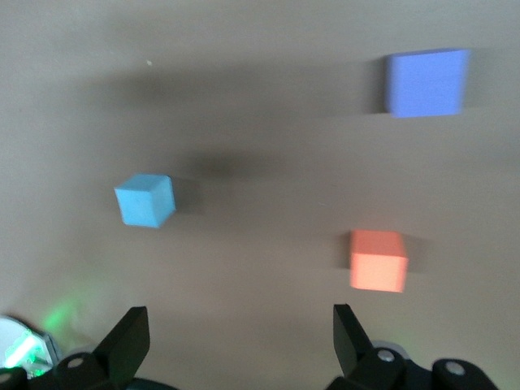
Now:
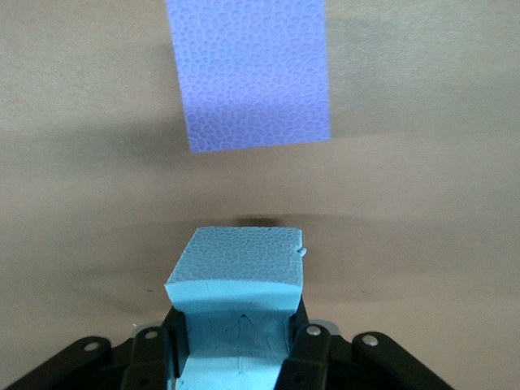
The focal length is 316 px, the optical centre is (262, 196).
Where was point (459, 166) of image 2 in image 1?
out of view
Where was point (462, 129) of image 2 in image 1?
out of view
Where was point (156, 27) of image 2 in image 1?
[373, 48]
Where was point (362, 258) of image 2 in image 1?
[459, 166]
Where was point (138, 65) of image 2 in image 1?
[361, 66]
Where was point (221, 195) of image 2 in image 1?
[389, 130]
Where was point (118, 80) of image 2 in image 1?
[349, 73]
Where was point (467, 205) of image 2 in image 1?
out of view
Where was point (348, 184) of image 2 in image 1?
[458, 127]
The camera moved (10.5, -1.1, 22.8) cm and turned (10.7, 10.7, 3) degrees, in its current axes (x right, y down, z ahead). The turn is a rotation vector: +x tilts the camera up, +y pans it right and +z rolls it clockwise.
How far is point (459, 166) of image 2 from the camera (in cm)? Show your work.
Same point in image 1: out of view, so can't triangulate
Depth ≈ 18.0 cm
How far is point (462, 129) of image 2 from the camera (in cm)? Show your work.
Same point in image 1: out of view, so can't triangulate
Depth ≈ 17.4 cm
